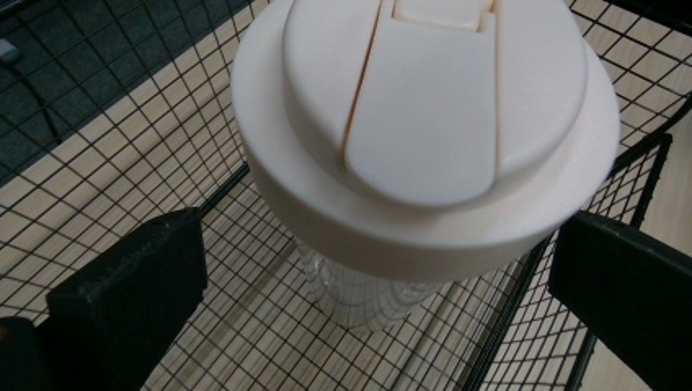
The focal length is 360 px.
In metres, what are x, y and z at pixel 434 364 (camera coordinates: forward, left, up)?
(0.215, -0.054, -0.103)

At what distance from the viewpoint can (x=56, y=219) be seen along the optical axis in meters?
0.247

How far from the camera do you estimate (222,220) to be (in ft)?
0.824

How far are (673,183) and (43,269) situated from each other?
0.461m

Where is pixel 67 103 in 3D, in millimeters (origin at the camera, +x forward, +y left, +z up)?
(1076, 854, 284)

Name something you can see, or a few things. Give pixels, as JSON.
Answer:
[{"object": "broad cream-white lid", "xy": [425, 123]}]

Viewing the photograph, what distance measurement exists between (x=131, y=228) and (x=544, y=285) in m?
0.288

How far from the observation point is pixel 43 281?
0.229 m

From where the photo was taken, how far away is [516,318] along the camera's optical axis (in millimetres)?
228

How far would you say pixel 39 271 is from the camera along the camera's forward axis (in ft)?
0.756

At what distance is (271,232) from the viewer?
24.9 centimetres

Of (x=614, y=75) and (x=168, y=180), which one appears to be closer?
(x=168, y=180)

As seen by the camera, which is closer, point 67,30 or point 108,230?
point 108,230

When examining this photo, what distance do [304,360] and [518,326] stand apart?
0.446ft

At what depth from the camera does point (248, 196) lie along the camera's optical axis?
26.0 centimetres

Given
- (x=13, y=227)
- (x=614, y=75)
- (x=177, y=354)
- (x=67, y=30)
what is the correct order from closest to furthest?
(x=177, y=354), (x=13, y=227), (x=614, y=75), (x=67, y=30)

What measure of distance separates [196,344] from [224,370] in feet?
0.078

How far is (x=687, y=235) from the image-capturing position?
25.6 cm
